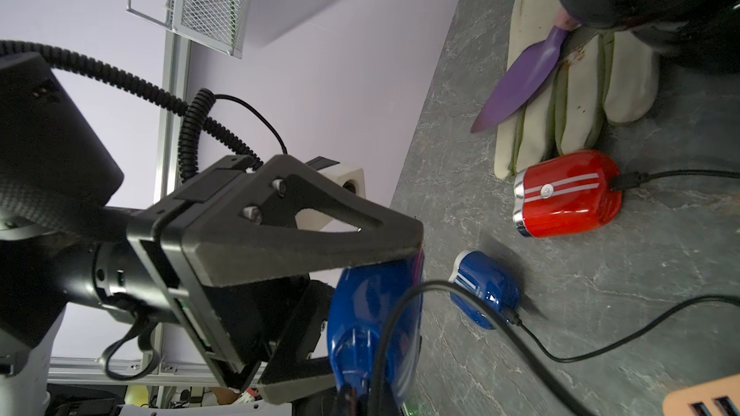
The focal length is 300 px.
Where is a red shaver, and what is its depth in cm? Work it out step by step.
Location: (566, 192)
Edge pixels: (560, 157), (571, 234)
Size in pixels = √((571 - 560)² + (234 - 157)²) = 78 px
Real size ≈ 5.3 cm
Depth = focal length · real size / size in pixels = 300 · 5.3 / 78 = 20.4 cm
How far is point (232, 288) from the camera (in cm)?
12.7
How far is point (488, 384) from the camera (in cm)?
28.4
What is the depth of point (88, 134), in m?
0.143
